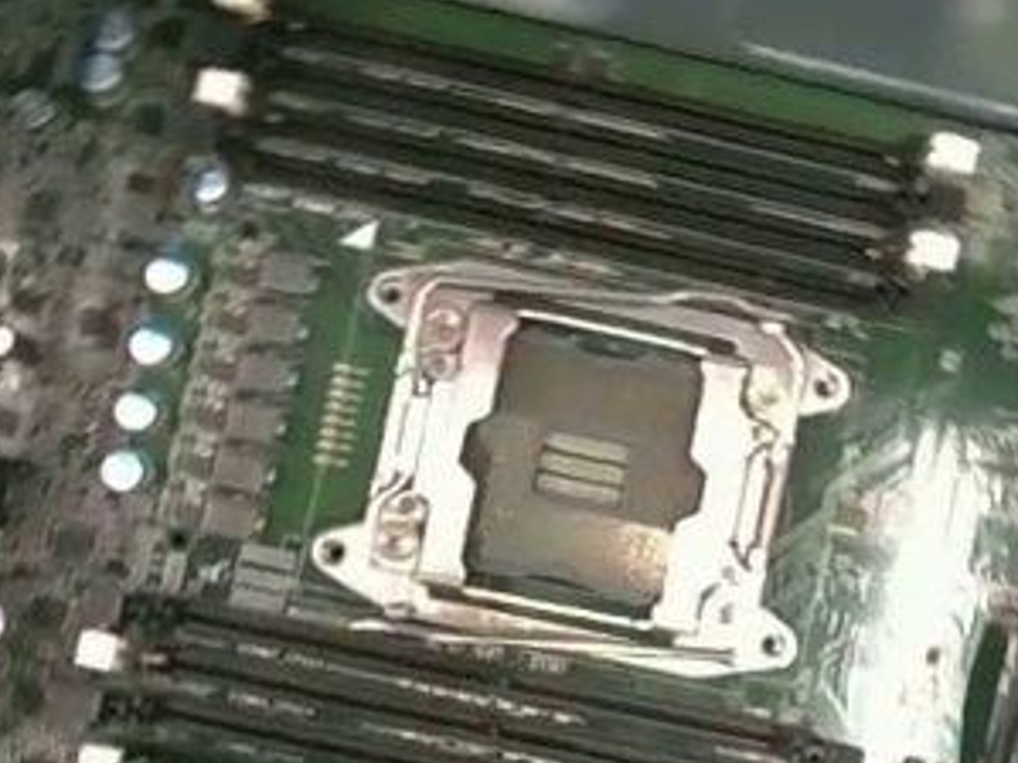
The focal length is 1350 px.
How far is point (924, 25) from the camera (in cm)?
25.7
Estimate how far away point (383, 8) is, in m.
0.288
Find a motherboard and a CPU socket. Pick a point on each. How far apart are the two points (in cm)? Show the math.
Motherboard: pixel (454, 481), depth ≈ 27.7 cm
CPU socket: pixel (590, 437), depth ≈ 28.4 cm
Offset across the image ≈ 3.0 cm
Depth offset = 28.4 - 27.7 = 0.7 cm
Straight-line distance = √(offset across the image² + depth offset²) = √(3.0² + 0.7²) = 3.1 cm
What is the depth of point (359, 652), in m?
0.279
